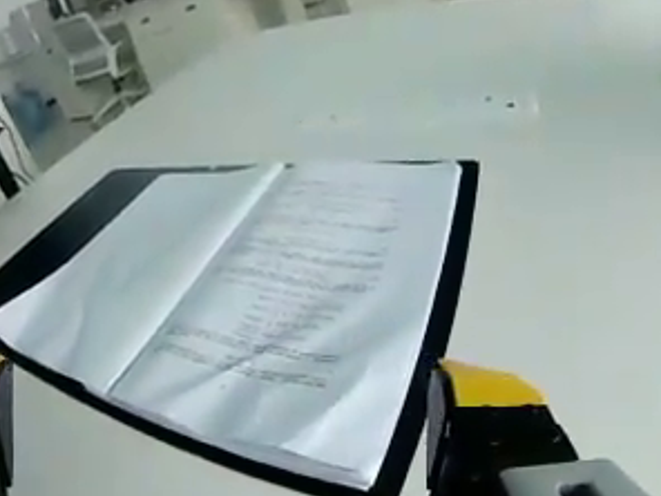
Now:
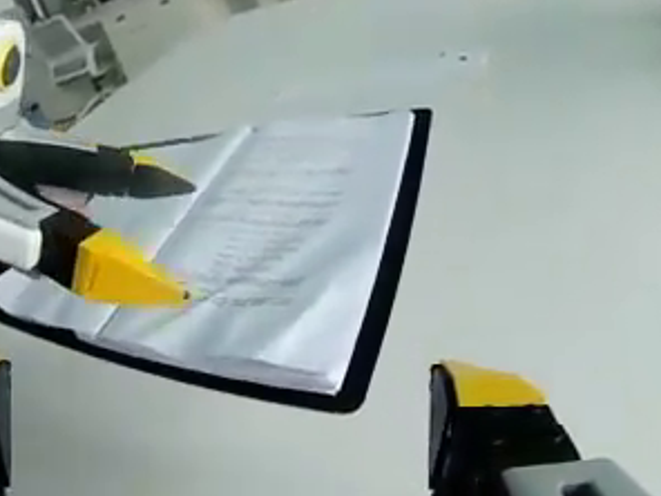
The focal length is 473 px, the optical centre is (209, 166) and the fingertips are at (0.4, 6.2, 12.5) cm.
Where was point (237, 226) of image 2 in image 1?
[267, 283]
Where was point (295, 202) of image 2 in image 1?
[331, 260]
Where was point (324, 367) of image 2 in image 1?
[359, 464]
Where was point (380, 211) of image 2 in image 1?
[424, 283]
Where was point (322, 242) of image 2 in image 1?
[361, 314]
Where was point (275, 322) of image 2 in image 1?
[308, 407]
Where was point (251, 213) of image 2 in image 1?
[282, 268]
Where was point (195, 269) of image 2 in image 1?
[219, 329]
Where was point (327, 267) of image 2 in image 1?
[365, 347]
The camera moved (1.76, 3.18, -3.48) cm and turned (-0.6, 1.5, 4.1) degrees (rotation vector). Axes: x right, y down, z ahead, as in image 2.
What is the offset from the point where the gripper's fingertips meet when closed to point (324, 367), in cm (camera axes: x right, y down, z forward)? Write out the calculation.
Same point in image 1: (359, 464)
Lens distortion: too large to triangulate
Depth ≈ 23.2 cm
Right of the camera ≈ 6.2 cm
Down from the camera ≈ 10.8 cm
Offset = (right, down, depth) - fingertips = (6.2, 10.8, 23.2) - (0.4, 6.2, 12.5) = (5.8, 4.6, 10.7) cm
Between the fingers? no
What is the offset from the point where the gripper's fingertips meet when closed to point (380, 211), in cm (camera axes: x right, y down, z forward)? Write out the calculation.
Same point in image 1: (424, 283)
Lens distortion: too large to triangulate
Depth ≈ 32.8 cm
Right of the camera ≈ 12.5 cm
Down from the camera ≈ 3.2 cm
Offset = (right, down, depth) - fingertips = (12.5, 3.2, 32.8) - (0.4, 6.2, 12.5) = (12.1, -3.0, 20.3) cm
Between the fingers? no
